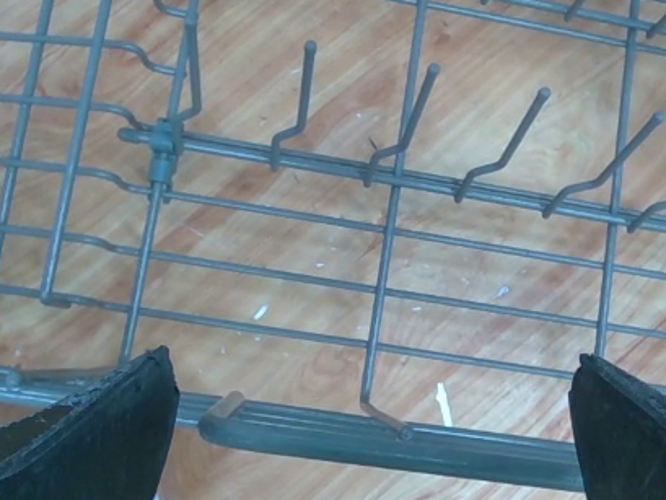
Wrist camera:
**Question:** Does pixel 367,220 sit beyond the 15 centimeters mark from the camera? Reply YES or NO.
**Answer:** YES.

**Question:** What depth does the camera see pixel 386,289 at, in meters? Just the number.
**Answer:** 0.354

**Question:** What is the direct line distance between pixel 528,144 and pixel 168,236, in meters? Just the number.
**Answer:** 0.195

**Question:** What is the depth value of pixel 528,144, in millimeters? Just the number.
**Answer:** 377

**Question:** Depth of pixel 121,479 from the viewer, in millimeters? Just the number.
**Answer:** 117

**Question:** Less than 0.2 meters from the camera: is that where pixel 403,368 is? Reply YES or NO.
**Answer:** NO.

